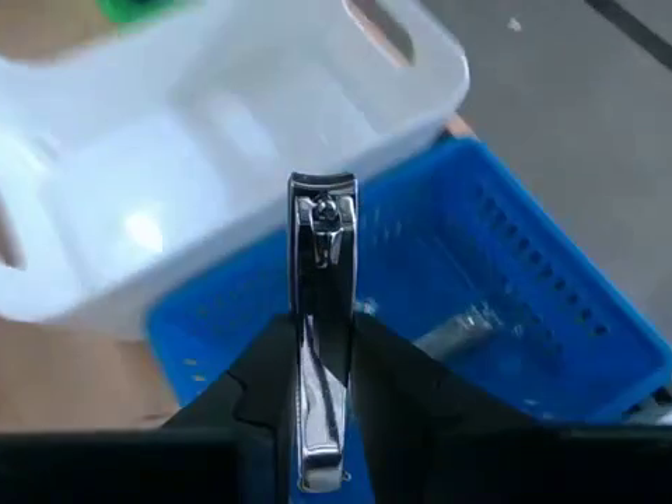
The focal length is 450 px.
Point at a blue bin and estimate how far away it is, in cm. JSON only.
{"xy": [462, 245], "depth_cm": 21.3}
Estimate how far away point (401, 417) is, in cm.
6.8
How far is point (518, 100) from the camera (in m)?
1.296
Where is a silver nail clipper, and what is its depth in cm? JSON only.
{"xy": [322, 195], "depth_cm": 8.4}
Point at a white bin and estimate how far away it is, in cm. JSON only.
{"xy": [139, 139], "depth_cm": 26.2}
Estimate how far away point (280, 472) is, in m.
0.063
